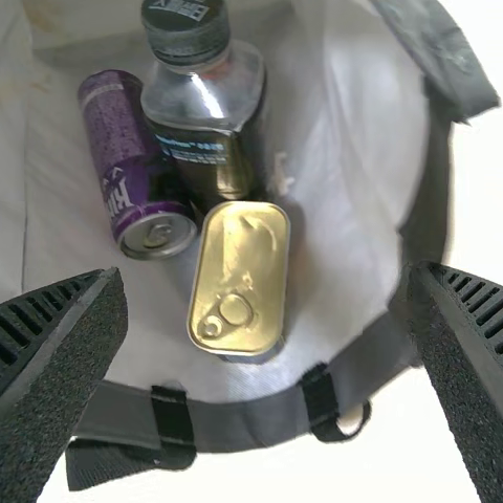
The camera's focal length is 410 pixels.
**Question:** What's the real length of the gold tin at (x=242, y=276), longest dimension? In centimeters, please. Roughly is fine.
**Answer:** 10 cm

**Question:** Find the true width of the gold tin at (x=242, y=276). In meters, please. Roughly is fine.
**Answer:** 0.06 m

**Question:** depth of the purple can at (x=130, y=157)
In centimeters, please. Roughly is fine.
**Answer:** 28 cm

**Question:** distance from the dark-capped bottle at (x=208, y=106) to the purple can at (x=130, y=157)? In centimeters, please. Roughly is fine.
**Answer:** 11 cm

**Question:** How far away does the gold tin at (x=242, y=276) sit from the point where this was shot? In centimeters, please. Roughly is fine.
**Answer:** 25 cm

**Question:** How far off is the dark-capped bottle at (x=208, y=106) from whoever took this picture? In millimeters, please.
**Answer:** 198 mm

